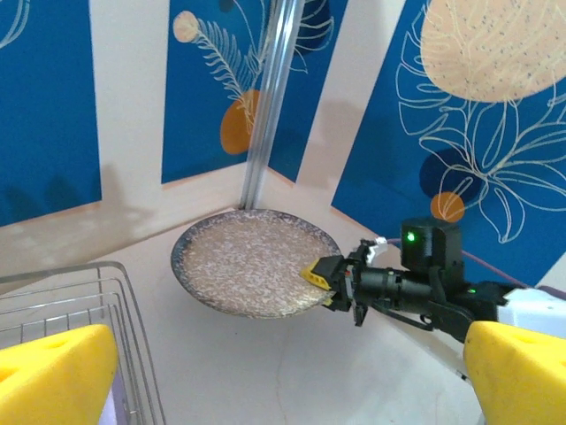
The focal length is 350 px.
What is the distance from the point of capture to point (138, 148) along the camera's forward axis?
0.649 meters

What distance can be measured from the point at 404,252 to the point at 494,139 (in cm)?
29.7

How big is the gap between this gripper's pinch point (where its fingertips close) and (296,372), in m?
0.548

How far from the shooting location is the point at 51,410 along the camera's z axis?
2.79 inches

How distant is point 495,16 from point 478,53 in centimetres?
5.3

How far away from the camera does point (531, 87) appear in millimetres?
524

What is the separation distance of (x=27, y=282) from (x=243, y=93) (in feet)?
1.830

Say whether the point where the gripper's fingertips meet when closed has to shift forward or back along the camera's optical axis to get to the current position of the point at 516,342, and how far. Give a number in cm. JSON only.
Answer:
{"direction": "back", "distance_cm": 1.7}

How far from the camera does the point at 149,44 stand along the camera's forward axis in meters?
0.563

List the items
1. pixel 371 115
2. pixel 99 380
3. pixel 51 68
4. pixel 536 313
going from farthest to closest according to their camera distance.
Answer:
pixel 371 115 → pixel 51 68 → pixel 536 313 → pixel 99 380

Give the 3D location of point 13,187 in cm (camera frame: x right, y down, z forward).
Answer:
(-40.9, -3.7, 52.1)

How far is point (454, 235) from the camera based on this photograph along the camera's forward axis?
41.3 centimetres

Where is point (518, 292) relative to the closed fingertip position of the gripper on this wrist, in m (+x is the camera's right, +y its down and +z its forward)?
(0.251, 0.052, 0.277)

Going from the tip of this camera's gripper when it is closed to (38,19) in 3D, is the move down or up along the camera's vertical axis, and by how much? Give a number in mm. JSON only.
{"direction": "up", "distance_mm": 281}

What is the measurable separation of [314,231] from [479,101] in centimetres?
35.3

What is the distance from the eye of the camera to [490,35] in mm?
538

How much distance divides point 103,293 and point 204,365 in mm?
228

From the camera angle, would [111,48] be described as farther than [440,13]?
No

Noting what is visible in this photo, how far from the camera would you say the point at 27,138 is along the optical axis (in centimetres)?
50.2

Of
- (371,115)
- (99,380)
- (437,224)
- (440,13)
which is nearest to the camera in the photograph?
(99,380)

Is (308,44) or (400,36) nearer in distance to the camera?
(400,36)

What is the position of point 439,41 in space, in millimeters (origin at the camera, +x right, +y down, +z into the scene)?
(264, -290, 585)

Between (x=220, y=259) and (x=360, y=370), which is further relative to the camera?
(x=360, y=370)

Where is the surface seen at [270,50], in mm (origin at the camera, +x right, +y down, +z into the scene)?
(-29, -356, 762)

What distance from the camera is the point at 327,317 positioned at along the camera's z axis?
27.72 inches

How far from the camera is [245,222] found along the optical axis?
0.650 meters

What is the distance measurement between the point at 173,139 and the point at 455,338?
594 mm
